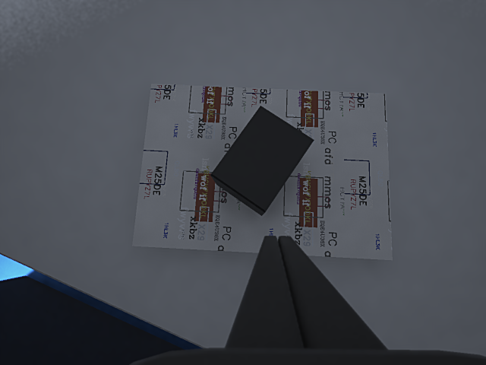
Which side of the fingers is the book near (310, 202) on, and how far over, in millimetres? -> 43 mm right
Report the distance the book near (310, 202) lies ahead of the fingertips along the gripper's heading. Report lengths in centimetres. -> 10.5 cm
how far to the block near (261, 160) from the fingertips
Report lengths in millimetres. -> 87 mm
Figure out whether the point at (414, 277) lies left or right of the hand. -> right
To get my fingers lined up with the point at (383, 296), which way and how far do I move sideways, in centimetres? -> 10.5 cm right
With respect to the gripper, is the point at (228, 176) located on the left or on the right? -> left
